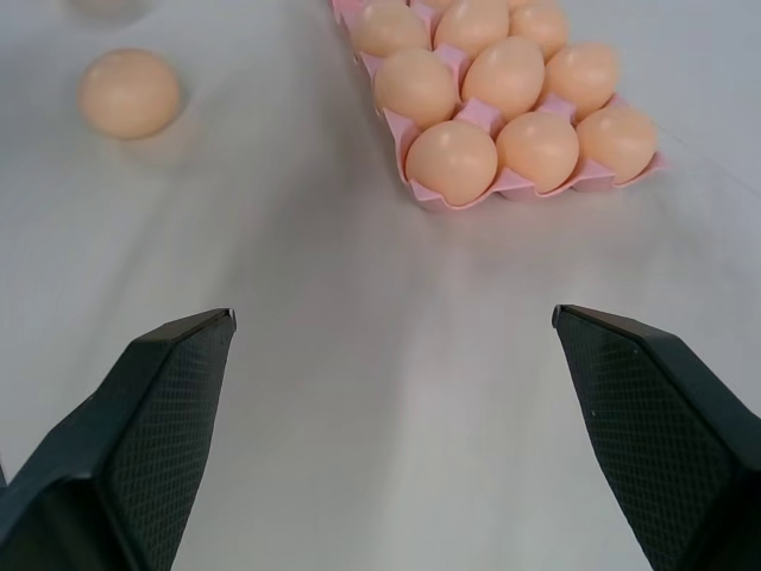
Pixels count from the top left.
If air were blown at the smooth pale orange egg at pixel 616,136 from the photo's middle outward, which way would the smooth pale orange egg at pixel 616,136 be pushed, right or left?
right
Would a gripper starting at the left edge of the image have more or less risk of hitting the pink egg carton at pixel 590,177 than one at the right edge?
less
